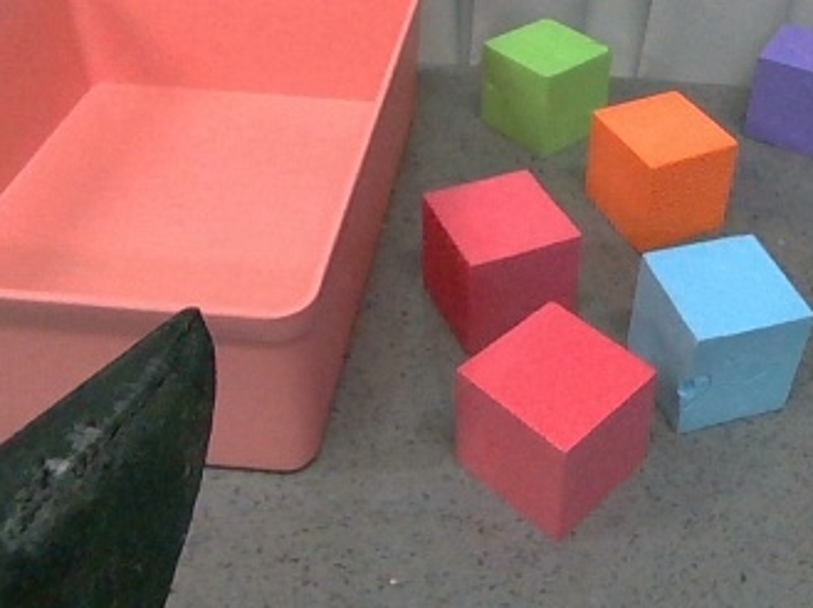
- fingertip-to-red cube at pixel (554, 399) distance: 29.4 centimetres.
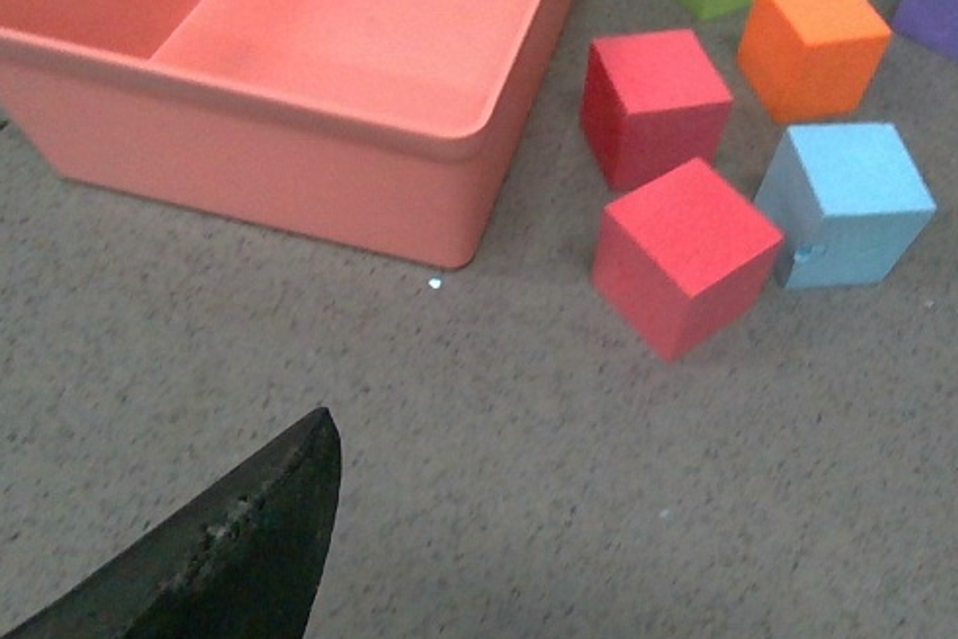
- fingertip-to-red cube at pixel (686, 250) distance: 23.9 centimetres.
